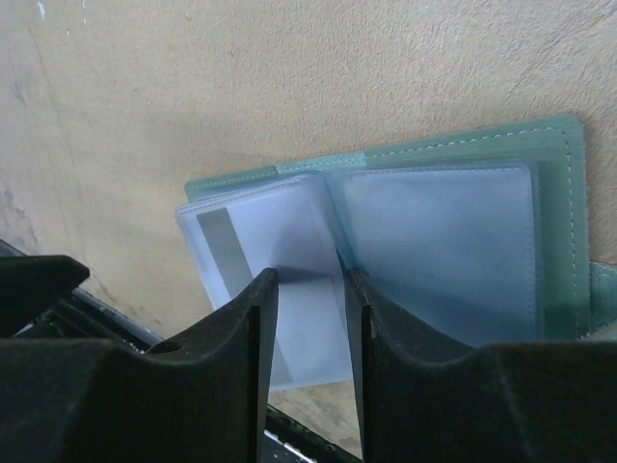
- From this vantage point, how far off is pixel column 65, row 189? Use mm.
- 281 mm
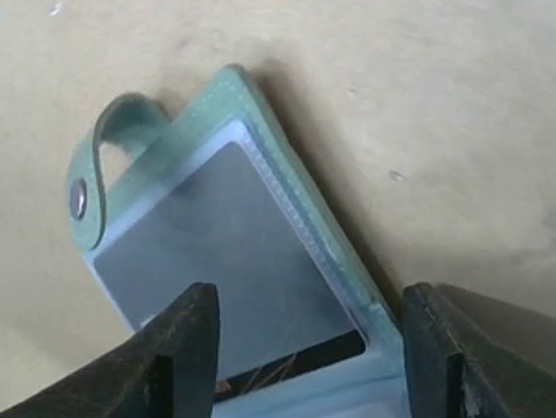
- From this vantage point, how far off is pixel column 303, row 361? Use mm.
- 170 mm
